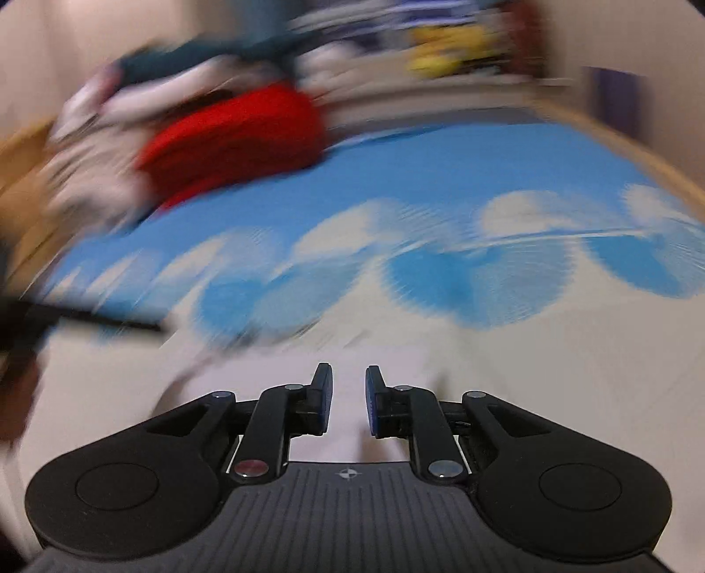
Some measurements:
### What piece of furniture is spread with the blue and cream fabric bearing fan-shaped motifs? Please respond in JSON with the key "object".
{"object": "bed"}

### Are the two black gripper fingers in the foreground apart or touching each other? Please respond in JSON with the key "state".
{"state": "apart"}

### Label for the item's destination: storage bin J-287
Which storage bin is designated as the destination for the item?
The designated storage bin is J-287.

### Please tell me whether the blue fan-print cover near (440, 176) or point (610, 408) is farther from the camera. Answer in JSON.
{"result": "blue fan-print cover near (440, 176)"}

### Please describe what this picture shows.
The picture shows a black two-fingered gripper in front of a pale cloth on a bed with a blue and cream fan-patterned cover, with a red bundle and other fabrics piled at the far side.

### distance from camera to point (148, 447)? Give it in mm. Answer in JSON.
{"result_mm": 55}

